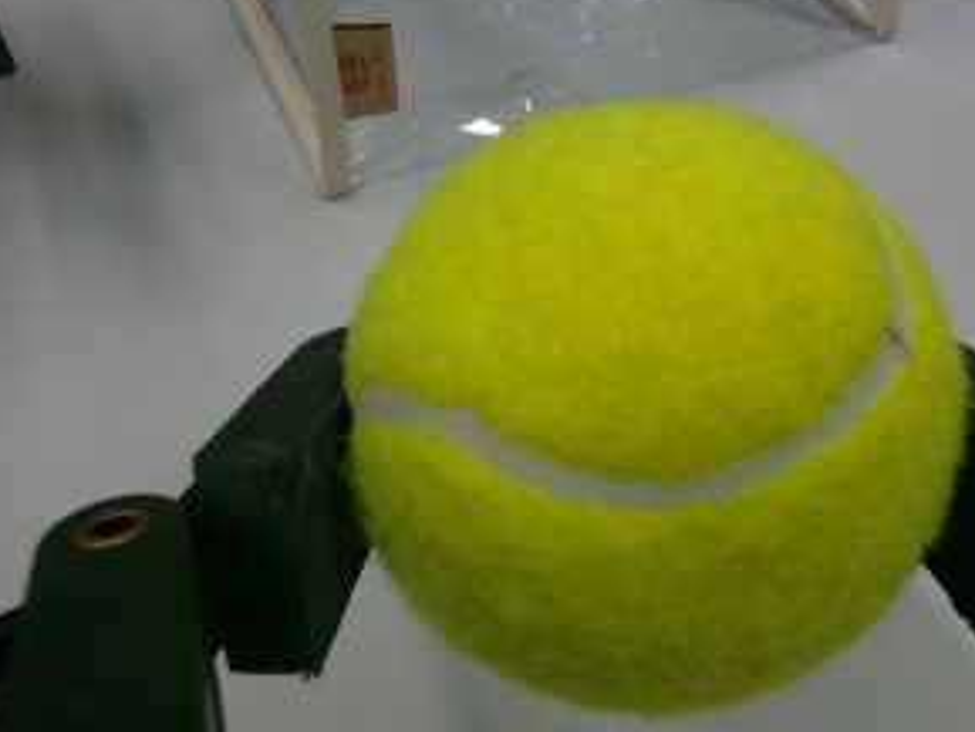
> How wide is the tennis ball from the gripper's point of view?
approx. 0.058 m
